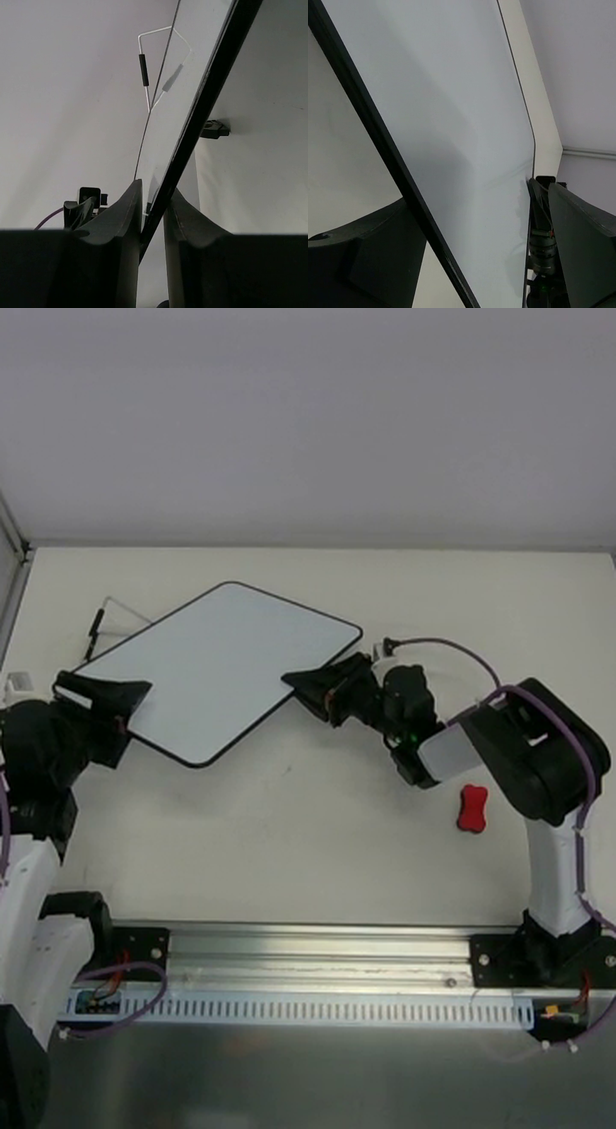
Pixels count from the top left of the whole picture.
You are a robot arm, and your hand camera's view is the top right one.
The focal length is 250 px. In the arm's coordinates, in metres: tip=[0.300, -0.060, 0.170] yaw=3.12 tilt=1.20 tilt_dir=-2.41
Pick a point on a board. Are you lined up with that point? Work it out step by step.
Board: pixel (454, 128)
Where the gripper would land if lowered vertically: (334, 161)
Gap right in the image ≈ 0.002 m
Gap up in the image ≈ 0.034 m
Image right, in the arm's axes = (cos(yaw), sin(yaw)) = (cos(3.12), sin(3.12)) = (-1.000, 0.022)
Image up, in the arm's axes = (-sin(yaw), cos(yaw)) = (-0.022, -1.000)
Move = gap right × image right + gap up × image up = 0.002 × (-1.000, 0.022) + 0.034 × (-0.022, -1.000) = (-0.003, -0.034) m
New position = tip + move = (0.300, -0.060) + (-0.003, -0.034) = (0.297, -0.094) m
Distance to move = √((-0.003)² + (-0.034)²) = 0.034 m
Lined up (within 0.02 m)? 0.034 ≥ 0.02, so no
